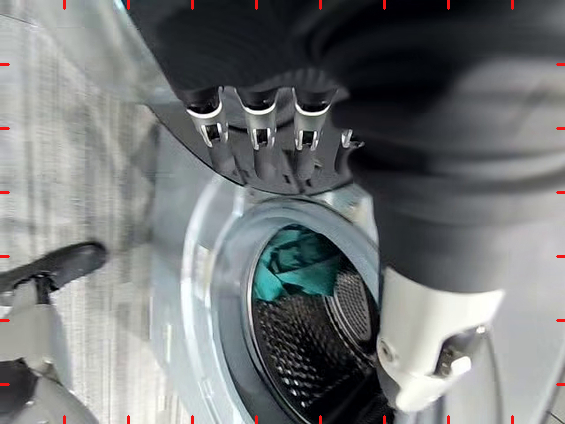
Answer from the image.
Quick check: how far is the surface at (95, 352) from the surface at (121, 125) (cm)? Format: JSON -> {"result_cm": 46.5}
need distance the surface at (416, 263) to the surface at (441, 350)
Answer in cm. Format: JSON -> {"result_cm": 3.2}
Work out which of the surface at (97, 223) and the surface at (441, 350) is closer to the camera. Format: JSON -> {"result": "surface at (441, 350)"}
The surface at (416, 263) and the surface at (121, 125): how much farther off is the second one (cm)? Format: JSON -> {"result_cm": 44.5}
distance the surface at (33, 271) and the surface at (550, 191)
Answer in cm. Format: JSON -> {"result_cm": 64.3}
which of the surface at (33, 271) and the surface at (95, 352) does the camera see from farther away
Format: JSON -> {"result": "surface at (95, 352)"}
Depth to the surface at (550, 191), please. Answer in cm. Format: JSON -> {"result_cm": 5.3}
